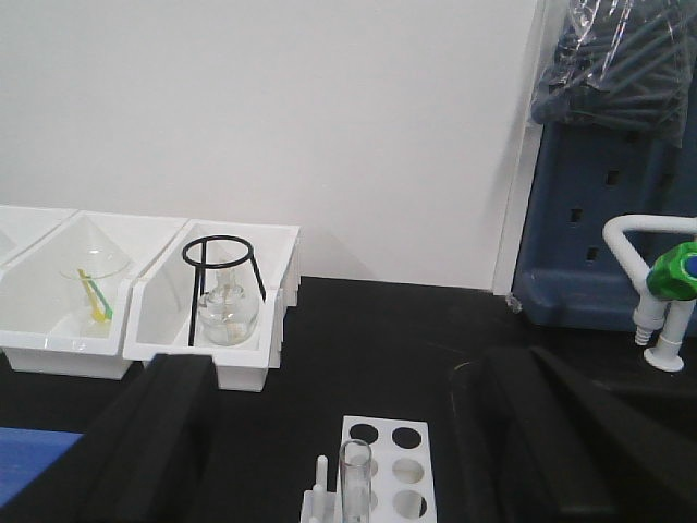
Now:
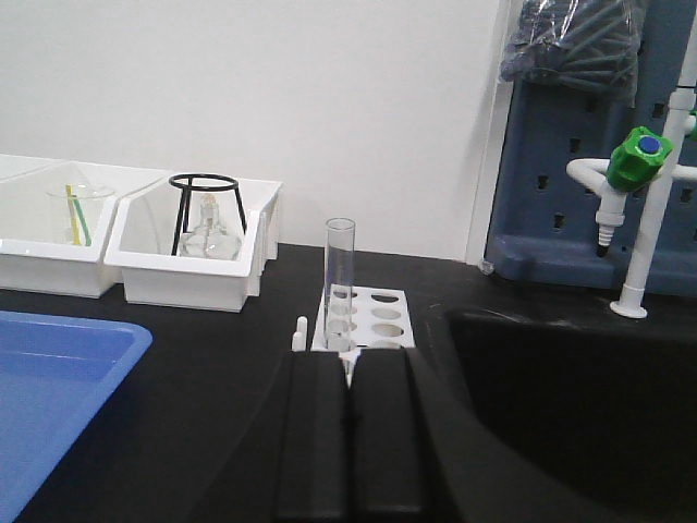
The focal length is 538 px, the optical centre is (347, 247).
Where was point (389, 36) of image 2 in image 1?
[407, 64]
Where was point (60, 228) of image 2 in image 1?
[77, 299]
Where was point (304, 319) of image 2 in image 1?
[324, 460]
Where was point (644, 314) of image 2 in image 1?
[680, 366]
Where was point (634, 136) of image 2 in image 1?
[681, 253]
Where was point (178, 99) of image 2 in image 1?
[185, 138]
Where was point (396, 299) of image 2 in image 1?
[419, 439]
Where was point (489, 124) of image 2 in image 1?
[518, 154]
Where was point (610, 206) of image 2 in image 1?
[648, 311]
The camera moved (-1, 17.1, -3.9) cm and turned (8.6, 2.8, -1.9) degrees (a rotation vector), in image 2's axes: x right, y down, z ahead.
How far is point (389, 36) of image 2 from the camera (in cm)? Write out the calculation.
Same point in image 1: (407, 64)
Lens distortion: small
Corrected for the turn = (407, 64) rotated by (-8.6, -2.8, 1.9) degrees = (383, 152)
Disparity in y = 152 - 36 = 116 px
Pixels from centre = 152 - 247 = -95 px
Depth = (focal length · move down - pixels from centre · move ahead) / disparity = (538 · 17.1 - (-95) · (-3.9)) / 116 = (9199.8 - 370.5) / 116 = 8829.3 / 116 = 76.1 cm
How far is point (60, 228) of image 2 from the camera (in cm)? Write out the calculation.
Same point in image 1: (77, 299)
Lens distortion: small
Corrected for the turn = (77, 299) rotated by (-8.6, -2.8, 1.9) degrees = (33, 375)
Disparity in y = 375 - 228 = 147 px
Pixels from centre = 375 - 247 = 128 px
Depth = (focal length · move down - pixels from centre · move ahead) / disparity = (538 · 17.1 - 128 · (-3.9)) / 147 = (9199.8 - (-499.2)) / 147 = 9699 / 147 = 66.0 cm
